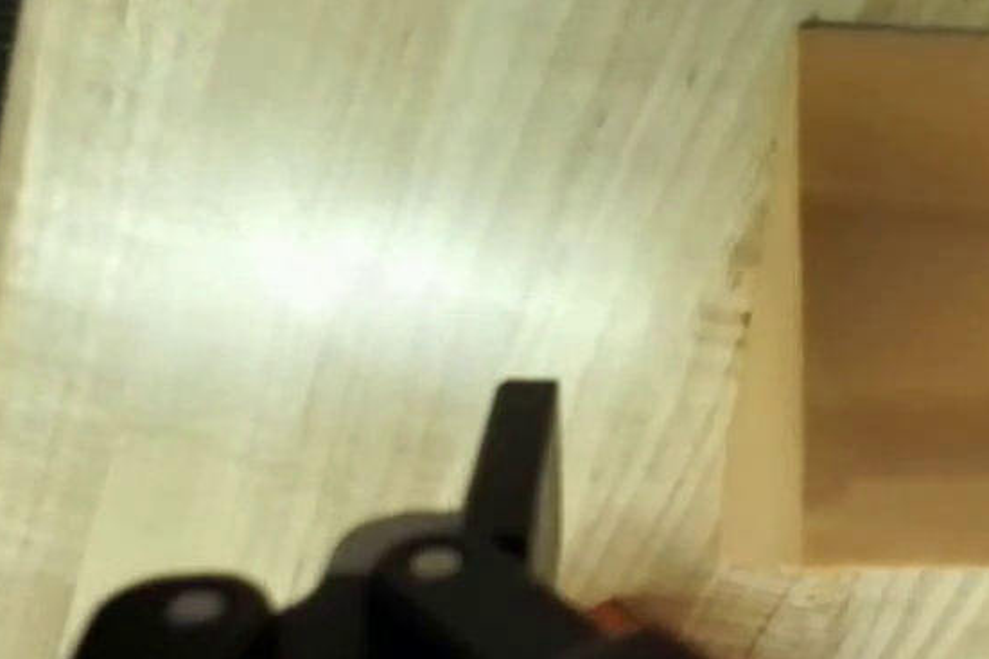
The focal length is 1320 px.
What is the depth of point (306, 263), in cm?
19.9
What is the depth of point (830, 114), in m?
0.179
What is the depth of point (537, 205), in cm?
19.7
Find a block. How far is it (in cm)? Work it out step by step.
Location: (900, 426)
Endpoints: (899, 29), (899, 564)
Size in the image = 564 - 29 = 535 px
Actual size: about 7.3 cm
Depth = focal length * actual size / size in the image = 1320 * 7.3 / 535 = 18.0 cm
